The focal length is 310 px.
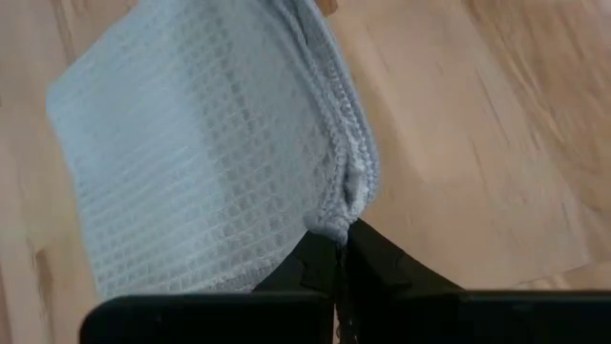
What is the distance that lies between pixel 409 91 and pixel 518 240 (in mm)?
66

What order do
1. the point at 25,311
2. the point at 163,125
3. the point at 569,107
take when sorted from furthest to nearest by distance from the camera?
the point at 25,311, the point at 163,125, the point at 569,107

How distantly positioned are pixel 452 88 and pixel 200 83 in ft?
0.39

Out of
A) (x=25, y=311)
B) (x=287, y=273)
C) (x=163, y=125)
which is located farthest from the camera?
(x=25, y=311)

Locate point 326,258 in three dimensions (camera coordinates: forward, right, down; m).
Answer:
(0.072, 0.004, 0.019)

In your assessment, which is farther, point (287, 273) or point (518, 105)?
point (518, 105)

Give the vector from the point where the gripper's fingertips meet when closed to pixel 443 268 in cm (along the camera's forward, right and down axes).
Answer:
(0.4, 3.9, 1.6)

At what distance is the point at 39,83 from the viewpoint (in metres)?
0.23

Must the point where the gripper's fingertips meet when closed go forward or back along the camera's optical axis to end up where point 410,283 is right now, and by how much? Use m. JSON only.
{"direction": "back", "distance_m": 0.049}

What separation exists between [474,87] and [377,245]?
74 millimetres

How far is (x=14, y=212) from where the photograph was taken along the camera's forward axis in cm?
24.0

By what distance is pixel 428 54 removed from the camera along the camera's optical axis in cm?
12.0

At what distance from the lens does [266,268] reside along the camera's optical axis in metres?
0.13

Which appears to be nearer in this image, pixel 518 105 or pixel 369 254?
pixel 369 254

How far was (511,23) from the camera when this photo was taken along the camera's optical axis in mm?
110

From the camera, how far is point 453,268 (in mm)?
112

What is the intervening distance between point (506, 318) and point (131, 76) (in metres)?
0.20

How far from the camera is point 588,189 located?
0.10 m

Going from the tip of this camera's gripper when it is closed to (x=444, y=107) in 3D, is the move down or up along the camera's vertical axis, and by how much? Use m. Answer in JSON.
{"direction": "up", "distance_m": 0.044}

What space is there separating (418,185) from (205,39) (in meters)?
0.12

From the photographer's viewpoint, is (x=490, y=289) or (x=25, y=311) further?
(x=25, y=311)

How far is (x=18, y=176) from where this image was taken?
0.24m

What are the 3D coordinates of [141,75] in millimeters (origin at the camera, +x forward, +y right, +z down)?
(171, -92, -54)

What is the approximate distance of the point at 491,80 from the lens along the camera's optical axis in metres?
0.11

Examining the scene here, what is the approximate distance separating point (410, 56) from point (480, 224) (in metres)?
0.07

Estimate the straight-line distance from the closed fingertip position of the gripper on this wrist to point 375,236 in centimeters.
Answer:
2.5

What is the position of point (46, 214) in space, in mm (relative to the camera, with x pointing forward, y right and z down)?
(223, -190, 29)
